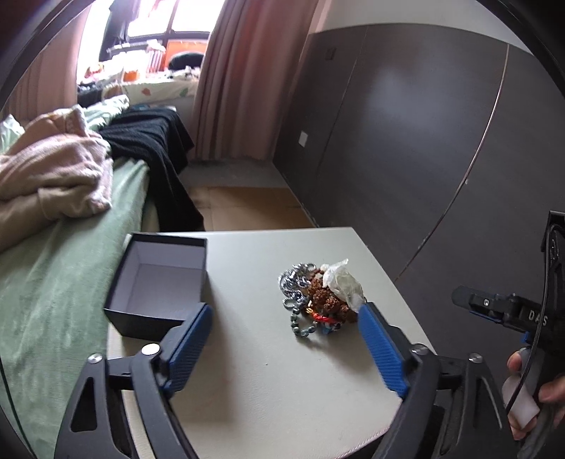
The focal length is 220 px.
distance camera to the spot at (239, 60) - 102.5cm.
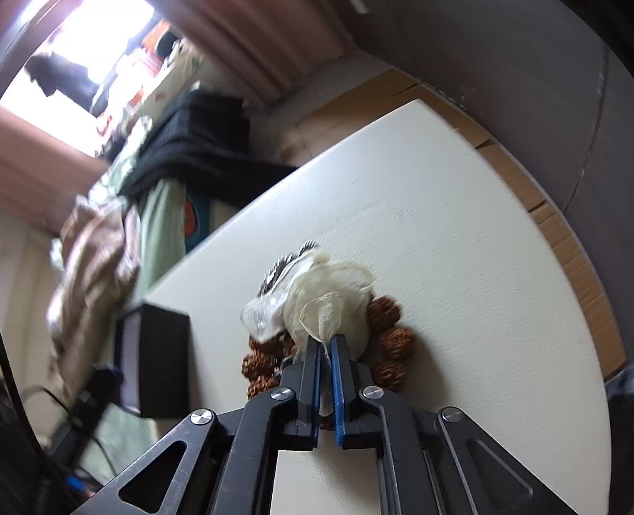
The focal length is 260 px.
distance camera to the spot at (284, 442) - 6.1cm.
